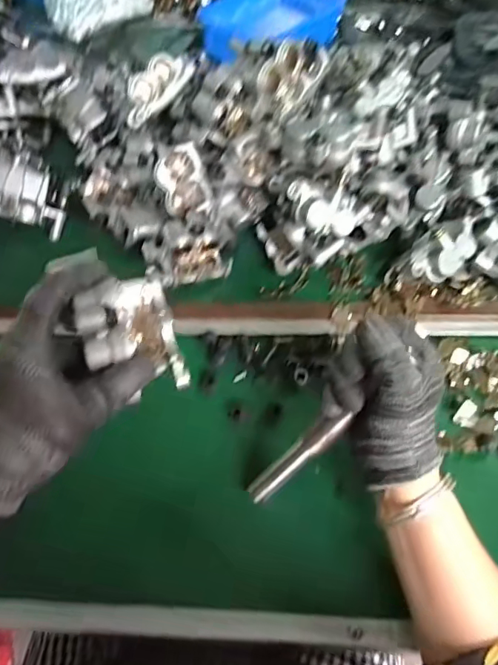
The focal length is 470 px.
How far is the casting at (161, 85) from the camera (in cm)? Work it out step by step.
Endpoints: (126, 122), (193, 61)
Actual span ≈ 10.3 cm
Apparent span = √((193 − 126)² + (122 − 61)²) = 91 px
Depth = focal length × actual span / apparent span = 470 × 10.3 / 91 = 53.2 cm
